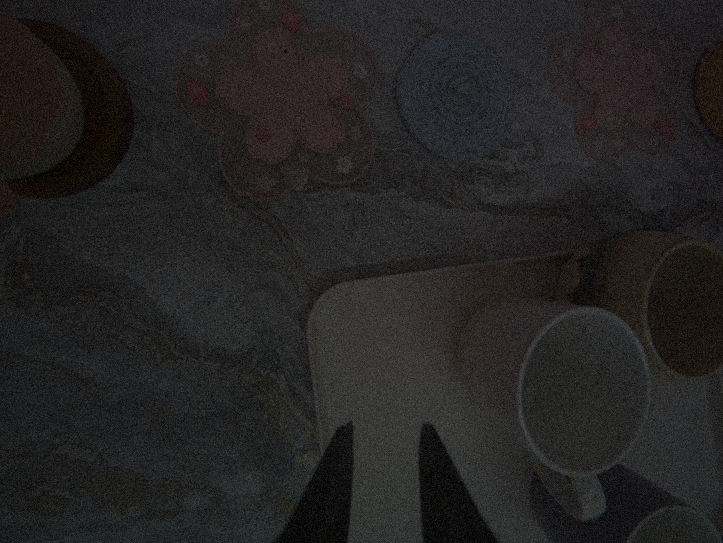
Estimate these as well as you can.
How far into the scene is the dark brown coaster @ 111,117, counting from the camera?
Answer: 0.223m
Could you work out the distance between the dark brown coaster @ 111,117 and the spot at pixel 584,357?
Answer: 0.369m
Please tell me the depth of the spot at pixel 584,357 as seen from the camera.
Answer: 0.208m
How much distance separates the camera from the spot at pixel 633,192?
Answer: 0.277m
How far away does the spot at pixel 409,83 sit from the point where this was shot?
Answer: 0.249m
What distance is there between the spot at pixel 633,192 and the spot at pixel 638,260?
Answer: 0.148m
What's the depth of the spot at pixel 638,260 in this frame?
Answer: 0.181m
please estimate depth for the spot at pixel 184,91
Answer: 0.237m
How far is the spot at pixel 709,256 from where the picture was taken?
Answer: 0.182m
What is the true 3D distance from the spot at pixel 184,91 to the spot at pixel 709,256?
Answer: 0.384m
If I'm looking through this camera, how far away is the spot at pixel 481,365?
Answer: 0.195m
